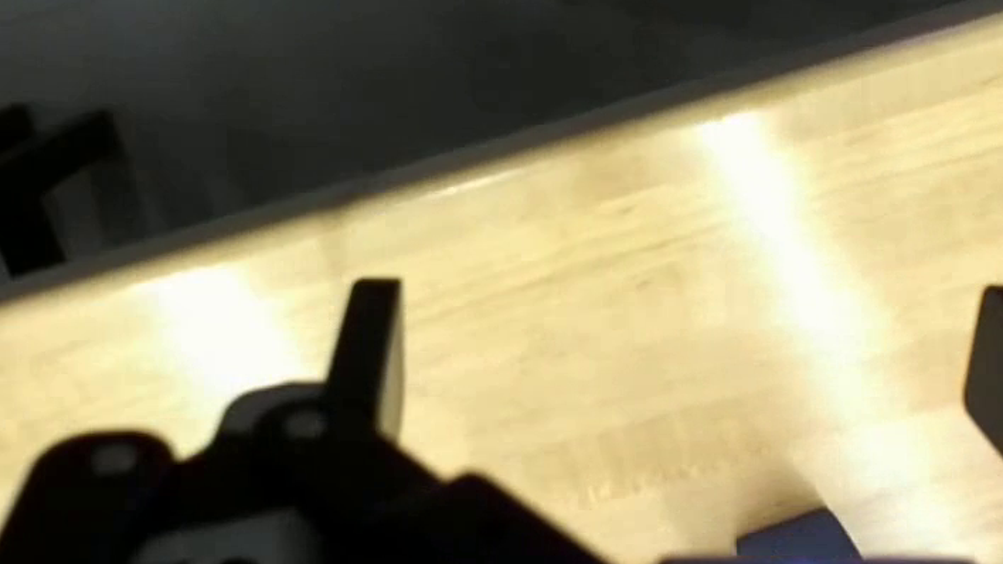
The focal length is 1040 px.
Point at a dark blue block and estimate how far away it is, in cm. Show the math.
Position in the image: (799, 539)
Opposite edges: (738, 538), (848, 533)
Apparent size = √((848 − 738)² + (538 − 533)²) = 110 px
Real size ≈ 3.7 cm
Distance = focal length × real size ÷ apparent size = 1040 × 3.7 ÷ 110 = 35.0 cm
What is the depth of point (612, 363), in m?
0.35
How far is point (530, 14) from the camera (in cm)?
132.2
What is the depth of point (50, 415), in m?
0.35
